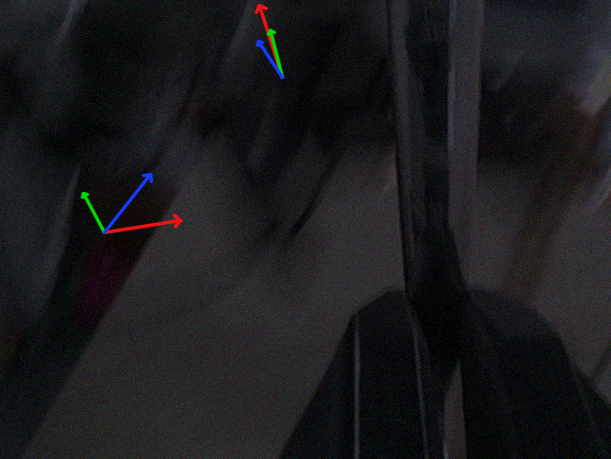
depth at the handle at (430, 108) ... 86mm
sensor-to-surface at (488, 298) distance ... 88mm
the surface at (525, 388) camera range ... 68mm
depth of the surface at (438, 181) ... 88mm
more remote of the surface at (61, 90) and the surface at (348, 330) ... the surface at (61, 90)
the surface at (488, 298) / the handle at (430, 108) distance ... 25mm
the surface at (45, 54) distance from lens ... 349mm
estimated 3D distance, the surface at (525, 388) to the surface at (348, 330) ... 22mm
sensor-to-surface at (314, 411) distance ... 70mm
